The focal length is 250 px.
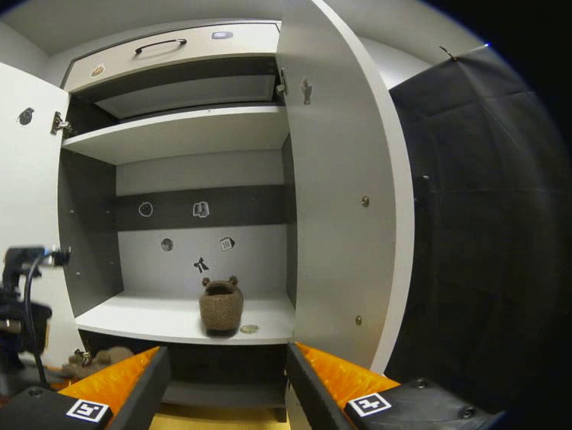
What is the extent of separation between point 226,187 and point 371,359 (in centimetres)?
59.6

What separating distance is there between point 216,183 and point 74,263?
439 mm

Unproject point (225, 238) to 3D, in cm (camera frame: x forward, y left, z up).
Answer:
(65.3, 16.6, -7.3)

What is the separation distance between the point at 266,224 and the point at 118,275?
0.477m

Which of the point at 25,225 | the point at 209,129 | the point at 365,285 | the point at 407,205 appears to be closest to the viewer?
the point at 407,205

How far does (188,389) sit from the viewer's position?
1.242ft

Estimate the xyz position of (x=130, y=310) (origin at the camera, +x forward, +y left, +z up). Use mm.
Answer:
(449, 361, -258)

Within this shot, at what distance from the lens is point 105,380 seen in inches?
2.53

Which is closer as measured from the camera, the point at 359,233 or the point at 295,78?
the point at 359,233

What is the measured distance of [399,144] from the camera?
0.462 feet

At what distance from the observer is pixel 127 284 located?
0.604 meters

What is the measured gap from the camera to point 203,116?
38.3cm

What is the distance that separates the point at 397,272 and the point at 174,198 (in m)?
0.630

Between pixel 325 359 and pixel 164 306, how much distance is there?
21.00 inches

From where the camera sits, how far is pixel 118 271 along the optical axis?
577mm

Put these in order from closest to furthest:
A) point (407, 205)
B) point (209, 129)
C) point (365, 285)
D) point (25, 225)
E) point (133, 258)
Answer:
point (407, 205) < point (365, 285) < point (25, 225) < point (209, 129) < point (133, 258)

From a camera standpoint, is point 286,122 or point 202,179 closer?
point 286,122

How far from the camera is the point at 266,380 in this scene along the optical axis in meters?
0.448

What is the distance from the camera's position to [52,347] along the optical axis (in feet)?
0.731

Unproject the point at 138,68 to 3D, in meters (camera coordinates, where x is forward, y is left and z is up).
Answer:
(0.336, 0.255, 0.347)

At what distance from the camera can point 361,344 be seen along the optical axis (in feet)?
0.531

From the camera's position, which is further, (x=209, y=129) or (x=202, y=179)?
(x=202, y=179)

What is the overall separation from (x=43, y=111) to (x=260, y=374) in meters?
0.815
